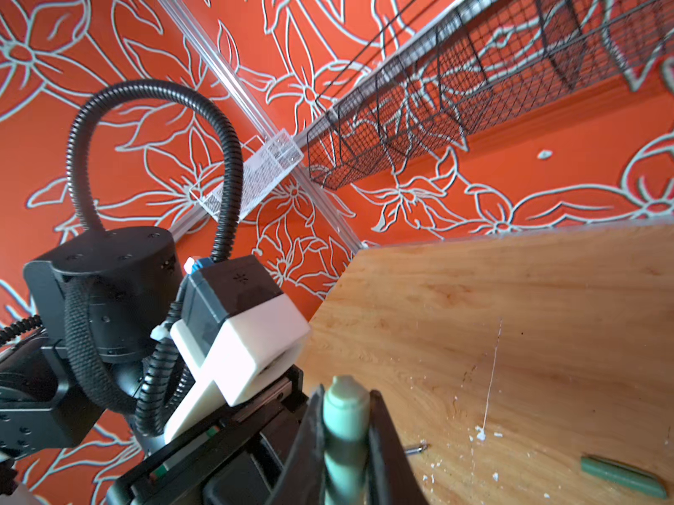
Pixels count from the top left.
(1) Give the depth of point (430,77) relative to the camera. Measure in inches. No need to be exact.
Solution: 19 in
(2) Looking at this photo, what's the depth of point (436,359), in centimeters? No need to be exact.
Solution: 49 cm
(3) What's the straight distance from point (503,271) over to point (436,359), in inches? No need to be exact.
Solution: 8 in
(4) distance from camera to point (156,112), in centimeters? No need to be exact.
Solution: 71 cm
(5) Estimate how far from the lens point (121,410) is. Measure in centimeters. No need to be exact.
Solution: 16 cm
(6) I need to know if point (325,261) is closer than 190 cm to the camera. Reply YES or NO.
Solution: YES
